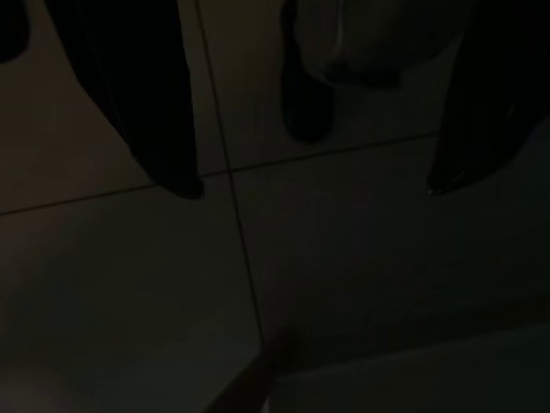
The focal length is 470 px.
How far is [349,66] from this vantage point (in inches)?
11.26

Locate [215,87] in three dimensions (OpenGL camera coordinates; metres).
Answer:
(-0.080, 0.159, -0.643)

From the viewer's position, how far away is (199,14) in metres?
0.63

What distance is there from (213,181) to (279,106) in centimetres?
13.6

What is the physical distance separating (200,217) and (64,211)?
19.3 centimetres

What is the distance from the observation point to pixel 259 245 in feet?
2.18

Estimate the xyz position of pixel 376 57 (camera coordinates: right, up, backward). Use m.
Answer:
(0.055, 0.080, -0.257)

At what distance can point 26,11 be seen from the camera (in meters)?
0.62

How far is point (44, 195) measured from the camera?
654mm

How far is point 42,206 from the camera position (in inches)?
25.82

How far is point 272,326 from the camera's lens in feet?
2.21

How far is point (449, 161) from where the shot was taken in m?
0.10

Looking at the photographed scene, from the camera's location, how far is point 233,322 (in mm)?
669

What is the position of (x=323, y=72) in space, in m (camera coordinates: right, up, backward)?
(0.035, 0.096, -0.342)
